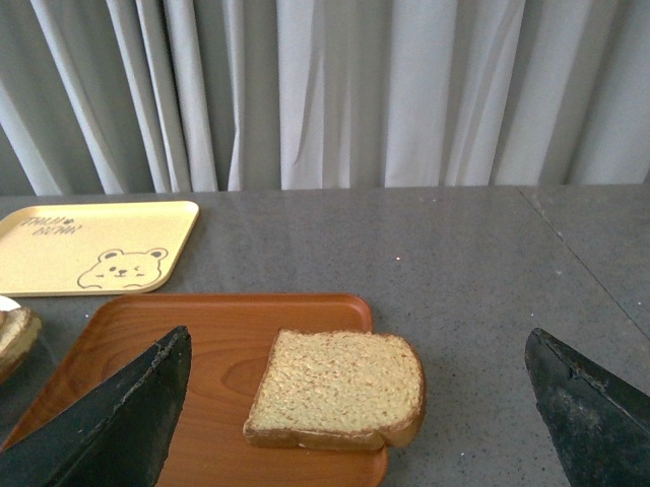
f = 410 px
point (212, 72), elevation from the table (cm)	19
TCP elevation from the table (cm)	24
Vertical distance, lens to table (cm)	32
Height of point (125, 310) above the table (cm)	0
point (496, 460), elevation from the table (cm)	0
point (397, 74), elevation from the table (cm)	19
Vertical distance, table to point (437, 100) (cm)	16
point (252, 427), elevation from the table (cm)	2
